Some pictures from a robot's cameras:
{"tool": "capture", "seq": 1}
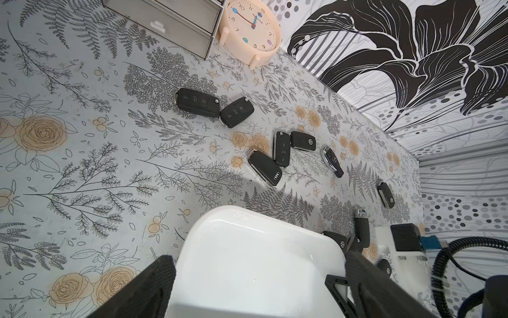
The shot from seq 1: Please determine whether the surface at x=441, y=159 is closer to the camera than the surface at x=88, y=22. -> nope
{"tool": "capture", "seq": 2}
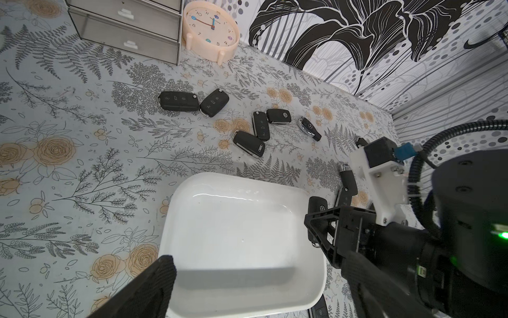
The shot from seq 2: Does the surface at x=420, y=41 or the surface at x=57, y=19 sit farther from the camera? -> The surface at x=420, y=41 lies farther out.
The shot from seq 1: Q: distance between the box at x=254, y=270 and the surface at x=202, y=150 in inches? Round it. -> 7 inches
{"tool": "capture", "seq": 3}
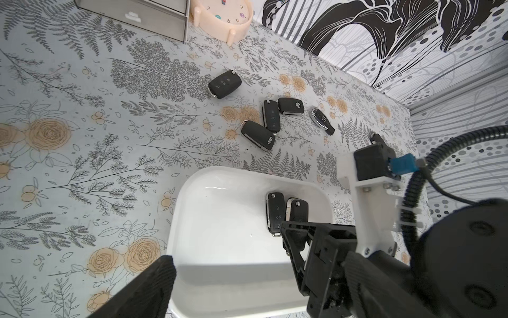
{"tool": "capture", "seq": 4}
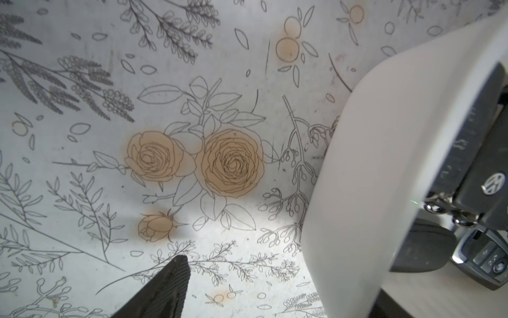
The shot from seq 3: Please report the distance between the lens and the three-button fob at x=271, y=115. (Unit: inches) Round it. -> 14 inches from the camera.
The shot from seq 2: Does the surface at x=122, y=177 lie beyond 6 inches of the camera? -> yep
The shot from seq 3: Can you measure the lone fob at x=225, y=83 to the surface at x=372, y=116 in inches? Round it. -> Straight line: 19 inches.
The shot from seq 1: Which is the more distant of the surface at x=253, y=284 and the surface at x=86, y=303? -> Farther: the surface at x=253, y=284
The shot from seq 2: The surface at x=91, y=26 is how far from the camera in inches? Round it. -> Looks like 11 inches.
